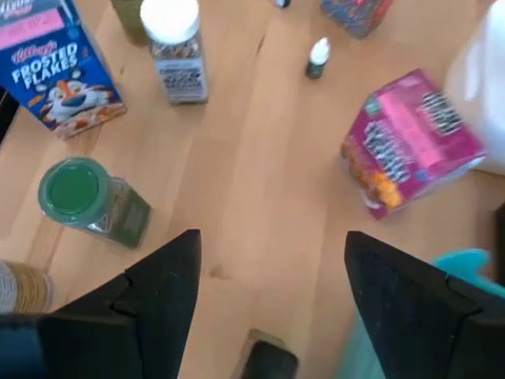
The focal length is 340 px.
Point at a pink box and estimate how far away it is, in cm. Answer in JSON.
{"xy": [412, 142], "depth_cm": 21.1}
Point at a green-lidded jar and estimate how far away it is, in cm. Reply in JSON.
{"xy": [89, 200], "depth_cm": 21.2}
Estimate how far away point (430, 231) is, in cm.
31.6
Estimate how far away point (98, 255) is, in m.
0.305
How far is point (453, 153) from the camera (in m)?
0.205
